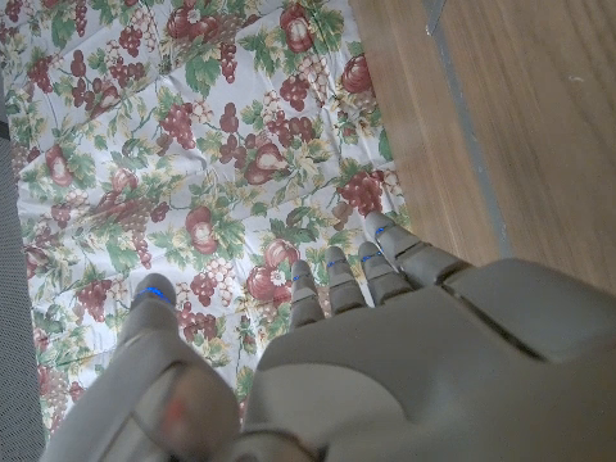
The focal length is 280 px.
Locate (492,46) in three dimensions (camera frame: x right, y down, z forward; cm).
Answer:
(11.5, -10.7, 20.3)

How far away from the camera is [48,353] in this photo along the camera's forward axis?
22.02 inches

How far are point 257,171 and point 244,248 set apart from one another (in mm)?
148

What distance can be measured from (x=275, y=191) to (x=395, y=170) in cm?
21.7

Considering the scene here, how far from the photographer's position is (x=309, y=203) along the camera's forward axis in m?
0.53

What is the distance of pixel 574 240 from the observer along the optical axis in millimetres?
173

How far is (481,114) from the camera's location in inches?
9.09

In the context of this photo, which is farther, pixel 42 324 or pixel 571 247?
pixel 42 324

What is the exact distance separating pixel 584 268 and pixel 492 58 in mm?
130

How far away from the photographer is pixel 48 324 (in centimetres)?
57.8

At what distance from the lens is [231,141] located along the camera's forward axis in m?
0.60

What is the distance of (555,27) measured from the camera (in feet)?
0.51

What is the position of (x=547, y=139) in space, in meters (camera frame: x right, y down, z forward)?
(0.129, -0.045, 0.175)

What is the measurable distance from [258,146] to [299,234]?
0.20 m

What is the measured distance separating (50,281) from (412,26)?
2.646 ft

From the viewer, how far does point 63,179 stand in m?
0.62

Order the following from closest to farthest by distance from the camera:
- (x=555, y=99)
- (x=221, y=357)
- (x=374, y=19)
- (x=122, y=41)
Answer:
1. (x=555, y=99)
2. (x=374, y=19)
3. (x=221, y=357)
4. (x=122, y=41)

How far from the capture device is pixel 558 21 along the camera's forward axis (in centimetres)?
15.2

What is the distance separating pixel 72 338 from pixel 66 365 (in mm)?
52

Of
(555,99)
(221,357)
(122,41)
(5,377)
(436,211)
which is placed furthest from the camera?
(5,377)

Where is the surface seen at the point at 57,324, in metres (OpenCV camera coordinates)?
(-0.574, 0.195, 0.576)

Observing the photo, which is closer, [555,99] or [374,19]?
[555,99]

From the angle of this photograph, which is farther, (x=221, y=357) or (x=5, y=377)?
(x=5, y=377)
